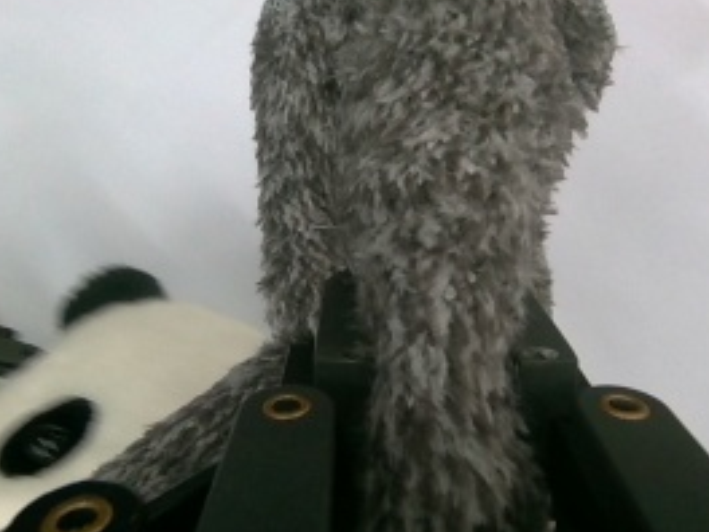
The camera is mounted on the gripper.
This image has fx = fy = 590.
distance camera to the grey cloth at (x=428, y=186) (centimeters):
8.1
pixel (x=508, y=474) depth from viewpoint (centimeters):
7.2
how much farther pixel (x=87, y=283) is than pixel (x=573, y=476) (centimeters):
13.3
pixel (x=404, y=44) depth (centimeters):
9.1
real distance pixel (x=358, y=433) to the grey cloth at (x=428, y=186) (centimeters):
3.5
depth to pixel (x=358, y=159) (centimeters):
9.1
